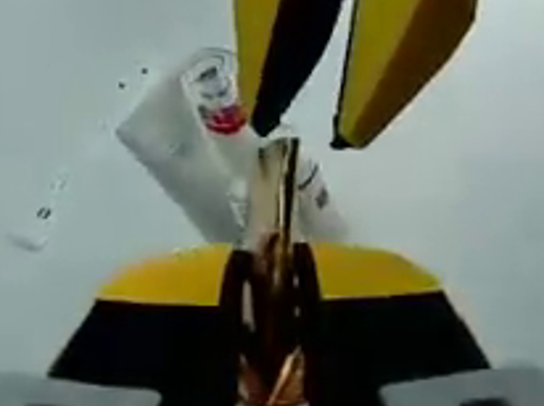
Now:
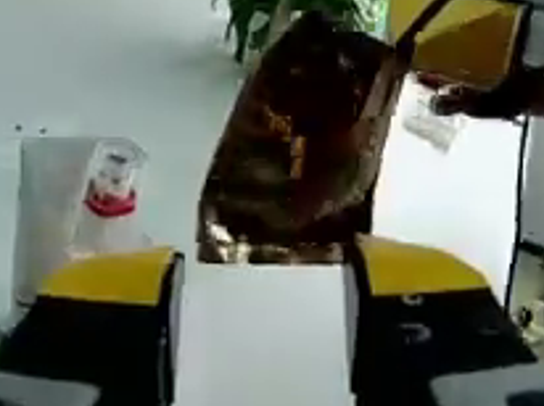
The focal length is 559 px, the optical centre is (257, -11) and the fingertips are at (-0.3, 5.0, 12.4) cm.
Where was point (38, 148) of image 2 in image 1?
[133, 124]
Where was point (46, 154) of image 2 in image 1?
[143, 124]
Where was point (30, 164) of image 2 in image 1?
[136, 143]
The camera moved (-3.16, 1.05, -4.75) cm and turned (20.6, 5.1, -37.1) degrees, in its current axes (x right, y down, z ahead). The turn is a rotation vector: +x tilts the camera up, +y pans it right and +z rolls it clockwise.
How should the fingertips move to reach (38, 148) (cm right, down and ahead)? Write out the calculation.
In image 1: (133, 124)
Lens distortion: too large to triangulate
Depth ≈ 32.6 cm
Right of the camera ≈ -14.0 cm
Down from the camera ≈ 10.2 cm
Offset = (right, down, depth) − fingertips = (-14.0, 10.2, 32.6) − (-0.3, 5.0, 12.4) = (-13.7, 5.2, 20.2) cm
Between the fingers? no
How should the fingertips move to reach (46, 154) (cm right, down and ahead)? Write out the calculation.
In image 1: (143, 124)
Lens distortion: too large to triangulate
Depth ≈ 33.0 cm
Right of the camera ≈ -13.6 cm
Down from the camera ≈ 10.6 cm
Offset = (right, down, depth) − fingertips = (-13.6, 10.6, 33.0) − (-0.3, 5.0, 12.4) = (-13.3, 5.6, 20.6) cm
Between the fingers? no
